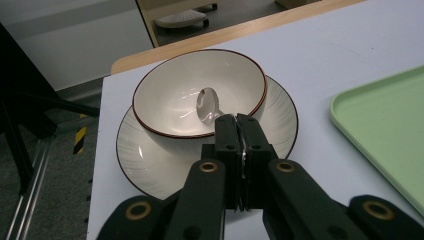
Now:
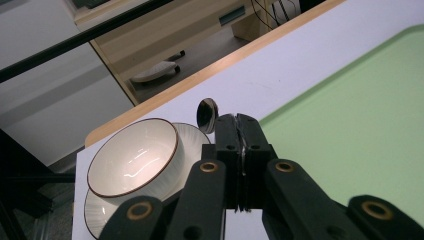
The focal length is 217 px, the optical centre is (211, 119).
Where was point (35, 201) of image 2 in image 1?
[40, 122]
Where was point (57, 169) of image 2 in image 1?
[65, 96]
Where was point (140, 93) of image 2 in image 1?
[162, 39]
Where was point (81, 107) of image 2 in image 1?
[100, 37]
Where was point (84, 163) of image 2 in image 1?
[112, 90]
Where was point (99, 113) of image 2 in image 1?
[117, 48]
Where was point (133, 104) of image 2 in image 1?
[153, 47]
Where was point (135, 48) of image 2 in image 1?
out of view
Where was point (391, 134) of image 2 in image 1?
out of view
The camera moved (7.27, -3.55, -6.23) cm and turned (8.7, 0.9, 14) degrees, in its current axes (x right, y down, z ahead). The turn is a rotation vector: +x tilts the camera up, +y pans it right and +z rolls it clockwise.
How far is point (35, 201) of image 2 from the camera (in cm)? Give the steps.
Same point in image 1: (40, 122)
Lens distortion: small
Without the rotation = (40, 122) rotated by (-8.7, -0.9, -14) degrees = (40, 199)
Disparity in x = 40 - 35 = 5 px, too small to triangulate
Depth: about 109.9 cm
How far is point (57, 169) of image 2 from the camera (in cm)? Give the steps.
Same point in image 1: (65, 96)
Lens distortion: small
Without the rotation = (65, 96) rotated by (-8.7, -0.9, -14) degrees = (62, 166)
Disparity in x = 62 - 57 = 5 px, too small to triangulate
Depth: about 134.5 cm
